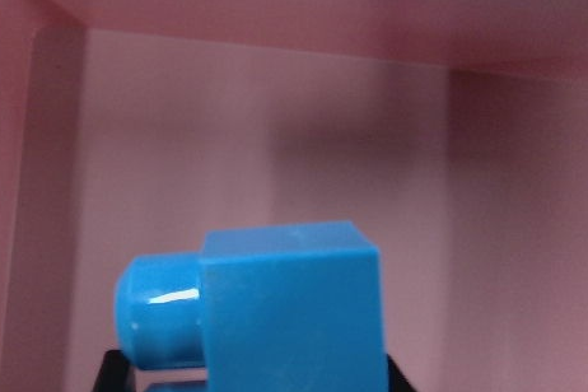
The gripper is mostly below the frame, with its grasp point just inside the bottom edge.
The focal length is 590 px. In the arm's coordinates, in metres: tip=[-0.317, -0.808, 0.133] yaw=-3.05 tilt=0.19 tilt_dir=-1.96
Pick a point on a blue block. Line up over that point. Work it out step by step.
Blue block: at (274, 307)
Spot straight below the gripper: (254, 374)
Gap right in the image ≈ -0.002 m
Gap up in the image ≈ 0.026 m
Image right, in the arm's axes = (cos(yaw), sin(yaw)) = (cos(-3.05), sin(-3.05)) = (-0.996, -0.091)
Image up, in the arm's axes = (-sin(yaw), cos(yaw)) = (0.091, -0.996)
Move = gap right × image right + gap up × image up = -0.002 × (-0.996, -0.091) + 0.026 × (0.091, -0.996) = (0.004, -0.026) m
Target = tip + move = (-0.317, -0.808) + (0.004, -0.026) = (-0.313, -0.834) m
Length of the move = √(0.004² + (-0.026)²) = 0.026 m
Already lined up (within 0.02 m)? 0.026 ≥ 0.02, so no
